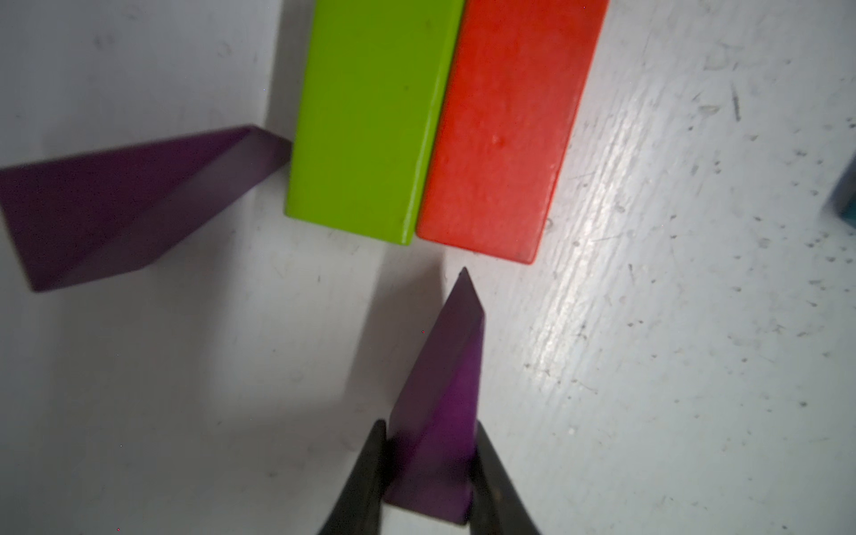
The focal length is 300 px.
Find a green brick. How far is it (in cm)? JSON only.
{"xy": [381, 47], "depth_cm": 6.2}
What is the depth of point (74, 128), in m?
0.09
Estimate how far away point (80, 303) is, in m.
0.10
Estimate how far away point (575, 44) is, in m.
0.06
